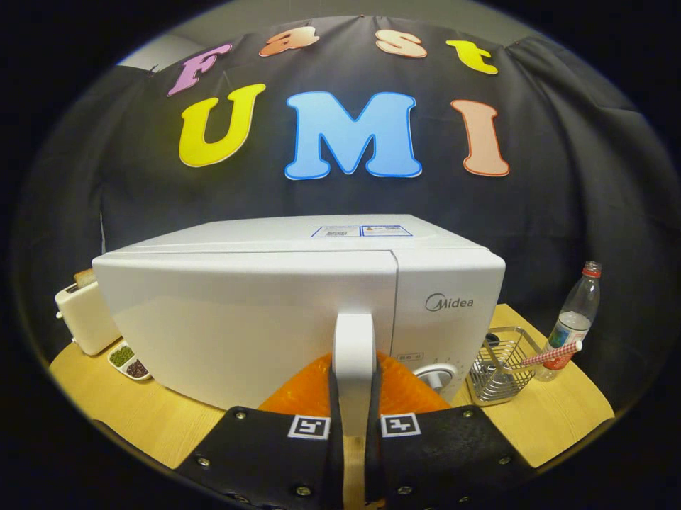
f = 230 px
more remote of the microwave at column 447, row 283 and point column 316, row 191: point column 316, row 191
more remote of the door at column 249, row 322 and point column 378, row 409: the door at column 249, row 322
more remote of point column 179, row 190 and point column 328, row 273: point column 179, row 190
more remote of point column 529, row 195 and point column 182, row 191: point column 182, row 191
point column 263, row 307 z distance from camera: 0.128 m
